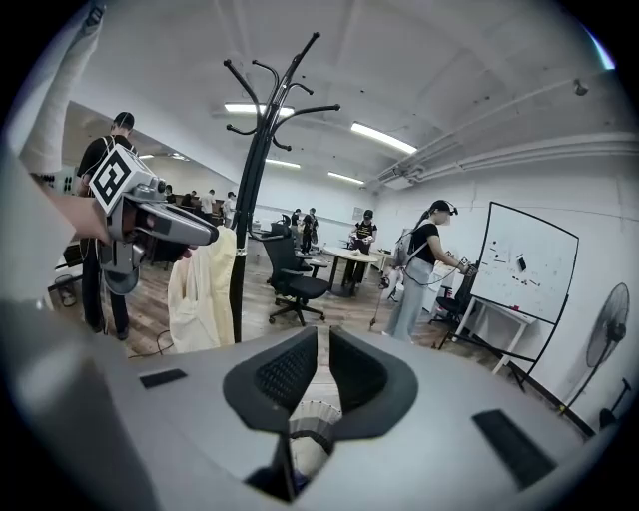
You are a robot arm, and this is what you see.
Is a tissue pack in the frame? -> no
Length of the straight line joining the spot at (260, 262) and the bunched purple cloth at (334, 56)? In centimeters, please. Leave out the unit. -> can't see any bunched purple cloth
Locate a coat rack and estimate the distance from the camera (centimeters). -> (254, 170), 38.9 cm
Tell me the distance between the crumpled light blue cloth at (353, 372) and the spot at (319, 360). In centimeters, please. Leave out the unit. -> not in this picture
